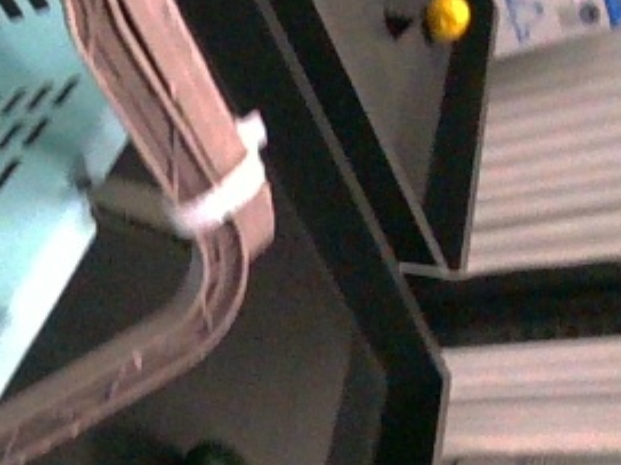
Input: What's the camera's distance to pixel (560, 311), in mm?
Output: Maybe 1065mm.
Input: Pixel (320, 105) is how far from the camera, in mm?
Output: 1007mm or so.
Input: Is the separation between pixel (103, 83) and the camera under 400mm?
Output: yes
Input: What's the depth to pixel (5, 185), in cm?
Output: Roughly 37.1cm from the viewpoint.
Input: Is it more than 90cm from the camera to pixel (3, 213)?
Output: no
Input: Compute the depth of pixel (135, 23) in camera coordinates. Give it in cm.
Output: 21.0cm from the camera.
